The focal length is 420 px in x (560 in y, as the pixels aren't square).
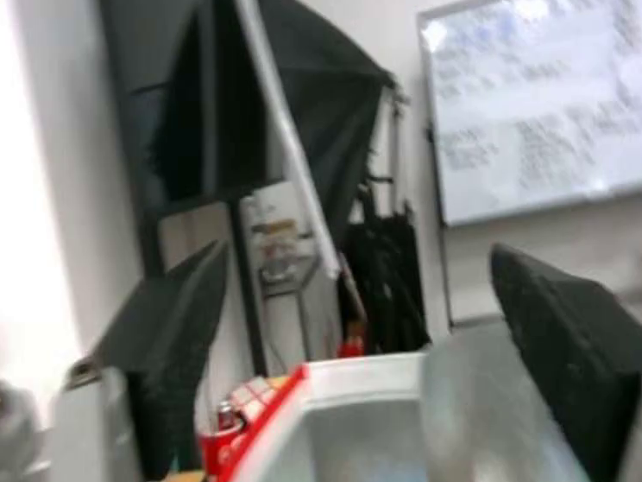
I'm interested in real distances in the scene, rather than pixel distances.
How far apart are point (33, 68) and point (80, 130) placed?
0.114 meters

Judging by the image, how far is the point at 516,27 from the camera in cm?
214.1

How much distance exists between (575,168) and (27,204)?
2.315 m

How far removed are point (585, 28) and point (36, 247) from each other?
2.405 metres

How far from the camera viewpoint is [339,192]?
4.008 ft

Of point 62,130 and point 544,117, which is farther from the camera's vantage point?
point 544,117

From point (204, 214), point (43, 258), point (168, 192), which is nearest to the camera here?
point (43, 258)

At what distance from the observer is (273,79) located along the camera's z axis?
116.3 cm

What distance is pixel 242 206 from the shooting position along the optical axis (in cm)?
136.0

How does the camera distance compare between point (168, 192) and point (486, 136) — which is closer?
point (168, 192)

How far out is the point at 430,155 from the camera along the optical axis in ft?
8.129

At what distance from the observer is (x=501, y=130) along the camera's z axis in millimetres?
2191

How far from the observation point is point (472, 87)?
2207 mm

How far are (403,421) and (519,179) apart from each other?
83.29 inches

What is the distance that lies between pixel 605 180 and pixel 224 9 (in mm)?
1989

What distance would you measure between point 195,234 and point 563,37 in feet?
6.553

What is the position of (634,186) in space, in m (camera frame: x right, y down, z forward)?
(1.597, -0.208, 2.100)

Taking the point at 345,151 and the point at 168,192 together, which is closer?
the point at 168,192

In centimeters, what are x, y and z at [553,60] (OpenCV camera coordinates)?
(118.6, -68.6, 211.7)

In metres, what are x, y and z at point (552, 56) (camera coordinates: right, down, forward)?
(1.181, -0.702, 2.116)

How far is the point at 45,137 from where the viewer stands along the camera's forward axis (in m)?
0.745

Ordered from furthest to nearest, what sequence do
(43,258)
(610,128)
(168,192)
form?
(610,128) → (168,192) → (43,258)

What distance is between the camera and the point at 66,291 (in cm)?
74.9
